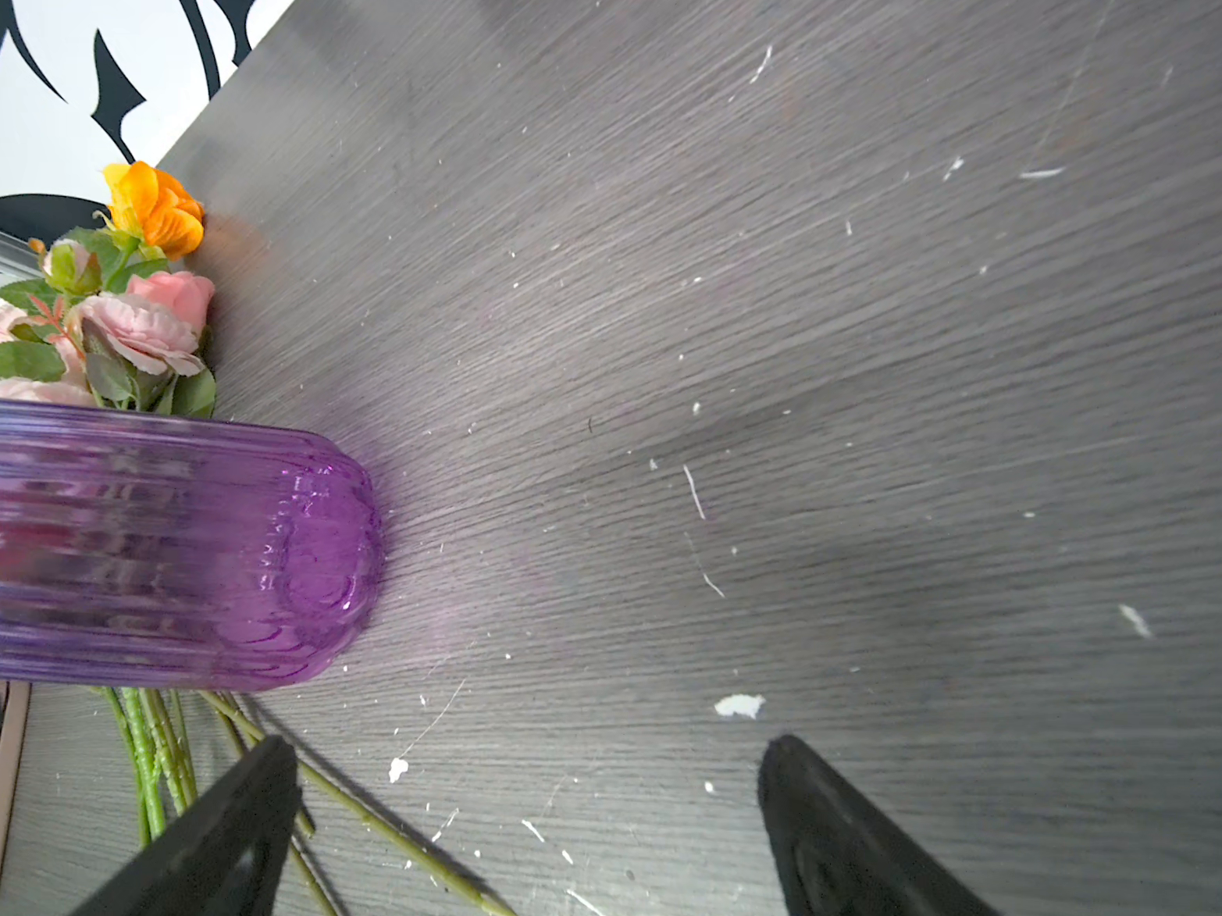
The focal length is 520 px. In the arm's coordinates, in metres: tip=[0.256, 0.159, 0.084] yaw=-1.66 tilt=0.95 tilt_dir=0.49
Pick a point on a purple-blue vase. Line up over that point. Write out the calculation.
Purple-blue vase: at (42, 542)
Where the gripper would land: (686, 706)
Error right in the picture ≈ -0.159 m
Error up in the picture ≈ 0.046 m
Picture right, in the arm's axes = (cos(yaw), sin(yaw)) = (cos(-1.66), sin(-1.66)) = (-0.089, -0.996)
Picture up, in the arm's axes = (-sin(yaw), cos(yaw)) = (0.996, -0.089)
Move = error right · picture right + error up · picture up = -0.159 · (-0.089, -0.996) + 0.046 · (0.996, -0.089) = (0.060, 0.154) m
Target = tip + move = (0.256, 0.159) + (0.060, 0.154) = (0.316, 0.313) m
Length of the move = √(0.060² + 0.154²) = 0.165 m
Lined up before moving (within 0.02 m)? 0.165 ≥ 0.02, so no
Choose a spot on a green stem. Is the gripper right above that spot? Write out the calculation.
Green stem: at (359, 809)
Where the gripper would land: (686, 706)
Error right in the picture ≈ -0.138 m
Error up in the picture ≈ -0.046 m
Picture right, in the arm's axes = (cos(yaw), sin(yaw)) = (cos(-1.66), sin(-1.66)) = (-0.089, -0.996)
Picture up, in the arm's axes = (-sin(yaw), cos(yaw)) = (0.996, -0.089)
Move = error right · picture right + error up · picture up = -0.138 · (-0.089, -0.996) + (-0.046) · (0.996, -0.089) = (-0.034, 0.142) m
Target = tip + move = (0.256, 0.159) + (-0.034, 0.142) = (0.222, 0.301) m
Length of the move = √((-0.034)² + 0.142²) = 0.146 m
Lined up (within 0.02 m)? 0.146 ≥ 0.02, so no
